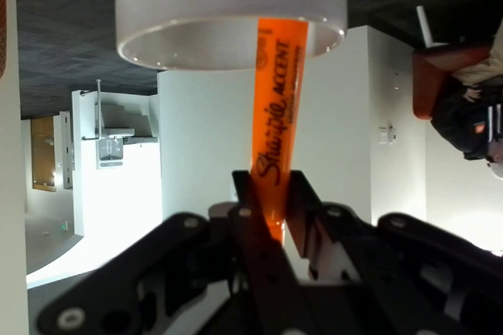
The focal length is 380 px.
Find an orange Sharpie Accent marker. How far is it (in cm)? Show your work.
Position in the image: (278, 101)
Edge pixels: (252, 127), (295, 131)
Apparent size = sqrt((295 - 252)^2 + (131 - 127)^2) = 43 px
True size: about 1.6 cm
Depth = focal length * true size / apparent size = 380 * 1.6 / 43 = 14.1 cm
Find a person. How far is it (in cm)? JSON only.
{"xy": [461, 128], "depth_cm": 282.7}
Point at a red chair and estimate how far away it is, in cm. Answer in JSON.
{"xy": [425, 86], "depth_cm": 281.4}
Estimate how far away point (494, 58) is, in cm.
244.2
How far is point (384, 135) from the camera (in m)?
3.116
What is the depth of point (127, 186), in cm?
557.6
